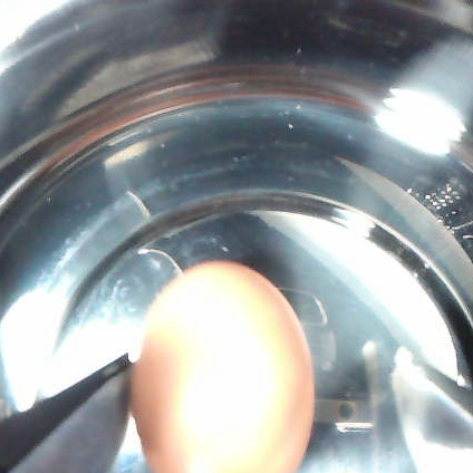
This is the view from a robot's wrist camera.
Straight-line distance, gripper fingertips to the egg at (222, 385)? Reply in plain English. -> That's about 3.8 centimetres.
